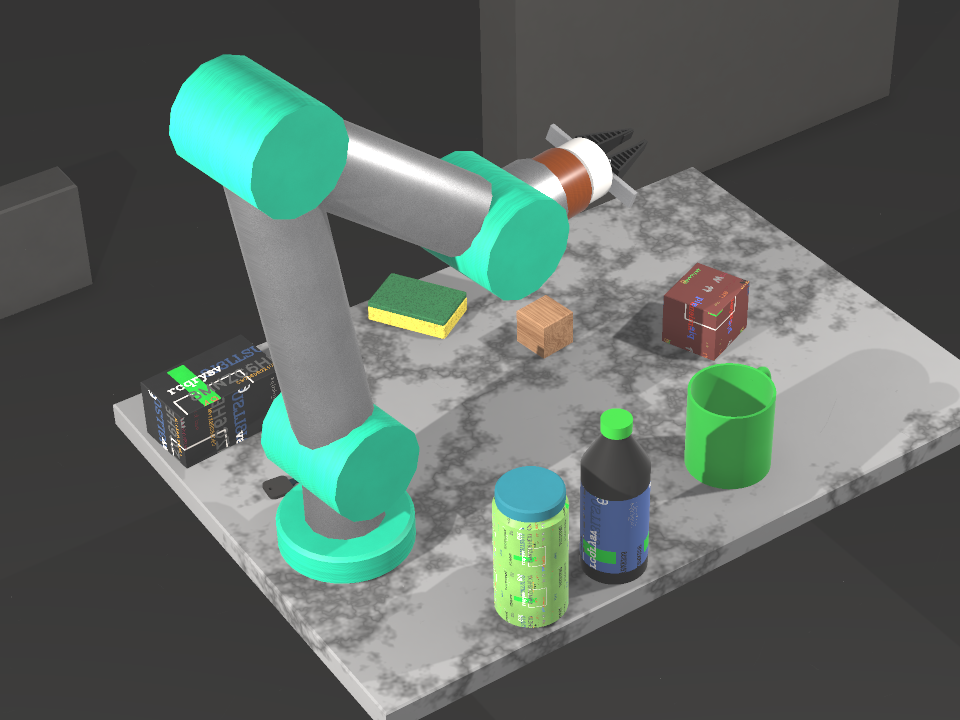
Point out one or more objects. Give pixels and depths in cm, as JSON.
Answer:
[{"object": "block", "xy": [544, 326], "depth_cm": 246.0}, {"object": "key", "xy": [278, 486], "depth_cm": 232.5}]

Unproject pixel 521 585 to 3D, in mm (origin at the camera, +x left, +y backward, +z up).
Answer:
(-38, -2124, -208)

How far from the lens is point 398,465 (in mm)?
2176

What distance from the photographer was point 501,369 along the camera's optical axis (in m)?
2.473

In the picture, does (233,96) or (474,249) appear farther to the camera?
(474,249)

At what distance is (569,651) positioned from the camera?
3.367 metres

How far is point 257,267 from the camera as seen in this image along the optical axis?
1991 mm

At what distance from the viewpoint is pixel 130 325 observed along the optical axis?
4009 mm

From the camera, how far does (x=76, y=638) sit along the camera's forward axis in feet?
11.183

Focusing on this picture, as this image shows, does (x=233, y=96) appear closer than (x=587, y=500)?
Yes

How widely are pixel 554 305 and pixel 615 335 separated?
0.261 ft

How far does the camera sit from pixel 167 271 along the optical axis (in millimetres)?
4132

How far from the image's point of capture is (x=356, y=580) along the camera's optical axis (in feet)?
7.253

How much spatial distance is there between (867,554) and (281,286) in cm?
173.9

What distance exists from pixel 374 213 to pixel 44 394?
6.476 ft

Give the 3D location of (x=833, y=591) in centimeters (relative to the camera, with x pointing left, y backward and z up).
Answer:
(-53.1, -345.4, -34.8)

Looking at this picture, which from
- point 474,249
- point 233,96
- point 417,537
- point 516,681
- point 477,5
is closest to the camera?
point 233,96

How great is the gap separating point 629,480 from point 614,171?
31.1 cm
